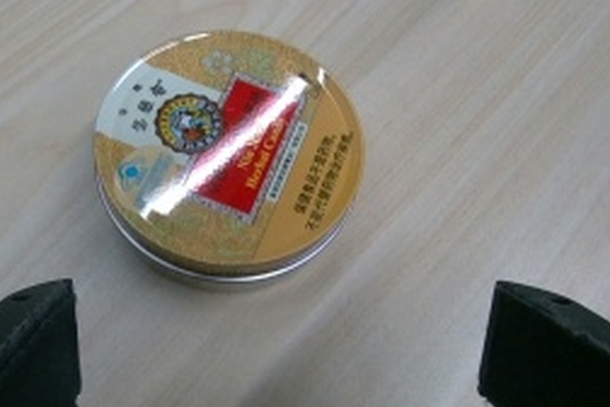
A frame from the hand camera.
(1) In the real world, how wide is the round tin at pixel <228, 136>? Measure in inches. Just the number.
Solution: 2.7
